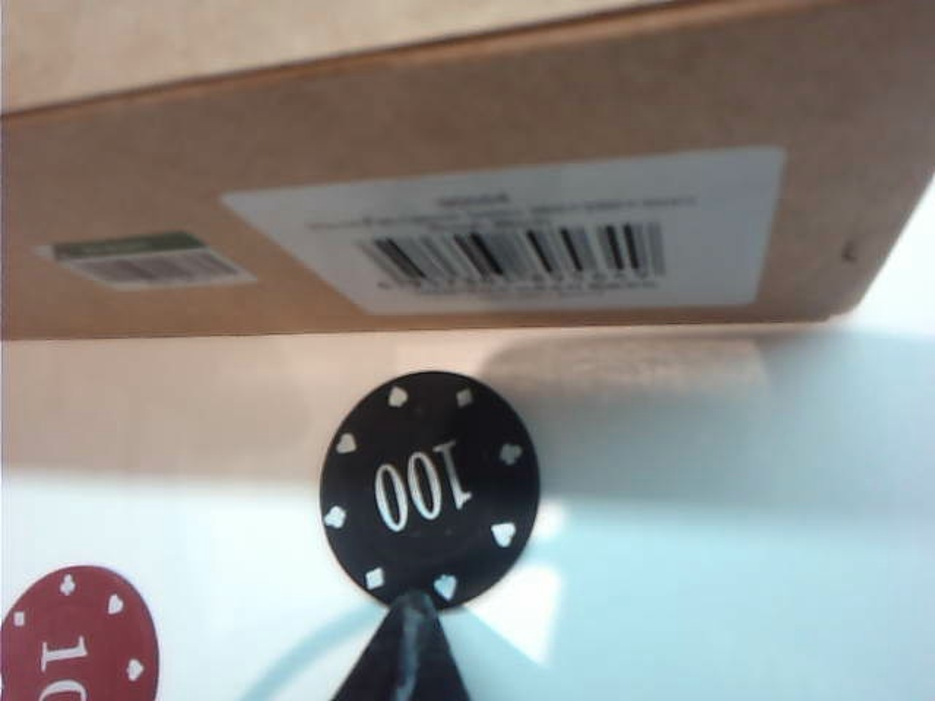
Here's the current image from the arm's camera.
Which should be considered farther from the gripper's fingertips, the black chip at (430, 478) or the dark red chip at (79, 634)?
(1) the black chip
(2) the dark red chip
Answer: 2
Relative to the gripper, is the rectangular box at (719, 159) on the left side?
(1) No
(2) Yes
Answer: 1
As seen in this image, should the gripper go down or up to get clear of the rectangular box at (719, 159)?
(1) up
(2) down
Answer: 2
If the robot picked up the rectangular box at (719, 159) and set it down at the black chip at (430, 478), would the object move farther from the camera or closer to the camera?
(1) farther
(2) closer
Answer: 1
